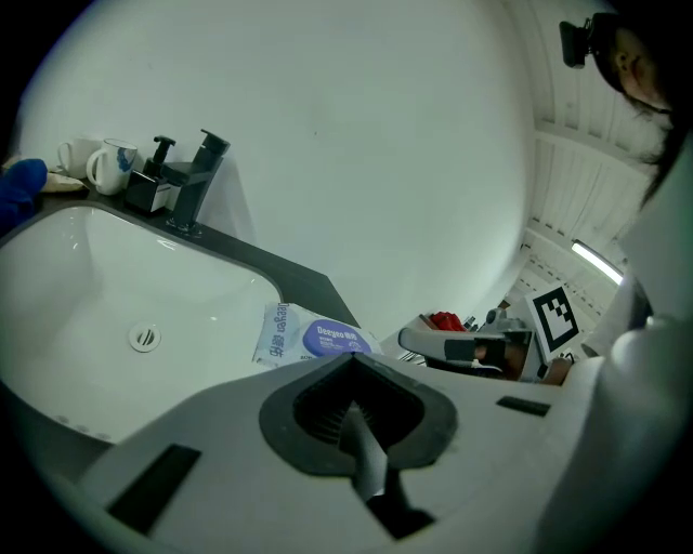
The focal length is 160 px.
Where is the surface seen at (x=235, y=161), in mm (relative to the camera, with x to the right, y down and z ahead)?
(-225, -231, 252)

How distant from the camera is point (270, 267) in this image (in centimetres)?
34.9

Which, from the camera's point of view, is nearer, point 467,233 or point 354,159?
point 354,159

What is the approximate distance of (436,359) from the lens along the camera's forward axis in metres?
0.131

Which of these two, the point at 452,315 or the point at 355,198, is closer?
the point at 355,198

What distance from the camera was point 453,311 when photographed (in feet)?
5.336

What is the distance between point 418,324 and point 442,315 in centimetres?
20.0

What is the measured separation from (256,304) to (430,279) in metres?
0.912

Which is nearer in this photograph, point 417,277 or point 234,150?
point 234,150

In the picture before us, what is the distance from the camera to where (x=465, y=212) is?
71.1 centimetres

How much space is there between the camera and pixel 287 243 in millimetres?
410

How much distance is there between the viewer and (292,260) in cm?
44.2

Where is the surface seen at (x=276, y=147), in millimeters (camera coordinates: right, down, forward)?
(-147, -268, 274)

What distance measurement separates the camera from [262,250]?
1.258 ft

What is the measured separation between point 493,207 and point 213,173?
4.647 feet

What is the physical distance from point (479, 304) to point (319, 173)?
10.581 ft

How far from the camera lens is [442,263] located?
0.868 metres
